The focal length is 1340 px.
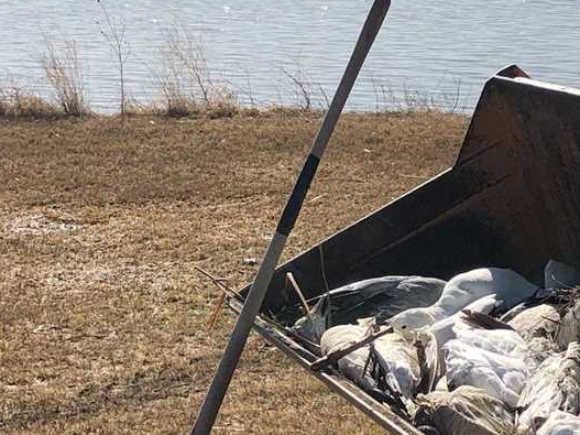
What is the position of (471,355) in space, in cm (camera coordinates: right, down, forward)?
(52, 40, 386)

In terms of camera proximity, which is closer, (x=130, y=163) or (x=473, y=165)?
(x=473, y=165)

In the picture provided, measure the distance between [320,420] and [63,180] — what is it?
521 centimetres

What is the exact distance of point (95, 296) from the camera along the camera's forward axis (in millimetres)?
7317

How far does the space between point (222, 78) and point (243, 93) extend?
4.43 feet

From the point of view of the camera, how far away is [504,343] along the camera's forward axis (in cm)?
396

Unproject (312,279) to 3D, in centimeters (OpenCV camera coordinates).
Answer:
(8, 21, 458)

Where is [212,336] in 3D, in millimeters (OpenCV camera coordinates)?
(-368, 574, 6583)

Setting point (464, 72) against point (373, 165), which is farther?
point (464, 72)

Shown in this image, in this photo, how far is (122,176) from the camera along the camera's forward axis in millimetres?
10348

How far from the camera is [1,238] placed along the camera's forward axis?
8.65 m

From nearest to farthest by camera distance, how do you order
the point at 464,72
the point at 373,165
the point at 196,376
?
1. the point at 196,376
2. the point at 373,165
3. the point at 464,72

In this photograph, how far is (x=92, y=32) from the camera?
24341mm

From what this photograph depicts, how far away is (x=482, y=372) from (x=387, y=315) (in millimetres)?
719

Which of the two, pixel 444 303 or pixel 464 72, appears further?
pixel 464 72

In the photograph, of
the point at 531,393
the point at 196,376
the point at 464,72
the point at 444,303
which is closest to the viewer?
the point at 531,393

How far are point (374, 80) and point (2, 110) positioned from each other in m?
5.05

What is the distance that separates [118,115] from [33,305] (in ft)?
21.4

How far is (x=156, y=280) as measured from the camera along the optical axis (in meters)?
7.62

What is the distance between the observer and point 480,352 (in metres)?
3.88

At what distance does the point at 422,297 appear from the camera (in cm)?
451

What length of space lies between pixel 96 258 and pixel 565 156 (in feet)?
13.3

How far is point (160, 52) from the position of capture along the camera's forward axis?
1939cm
